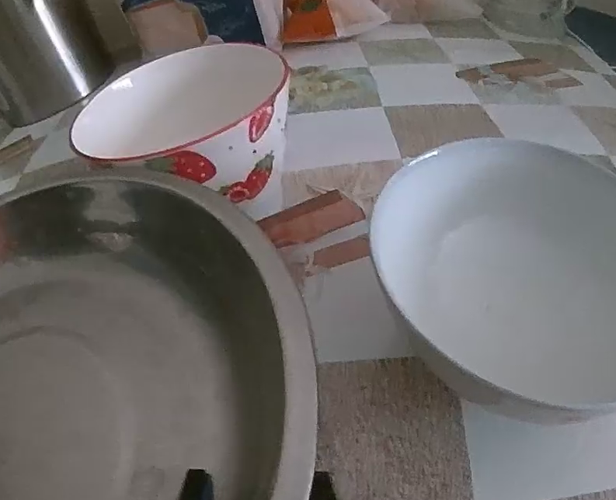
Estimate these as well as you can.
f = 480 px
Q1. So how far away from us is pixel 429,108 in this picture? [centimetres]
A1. 29.9 centimetres

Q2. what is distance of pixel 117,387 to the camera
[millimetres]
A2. 151 millimetres

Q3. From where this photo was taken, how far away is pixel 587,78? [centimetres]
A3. 32.5 centimetres

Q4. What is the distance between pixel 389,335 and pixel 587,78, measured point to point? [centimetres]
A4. 30.3 centimetres

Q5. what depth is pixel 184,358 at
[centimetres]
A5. 15.4 centimetres

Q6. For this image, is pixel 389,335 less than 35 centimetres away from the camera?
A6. yes

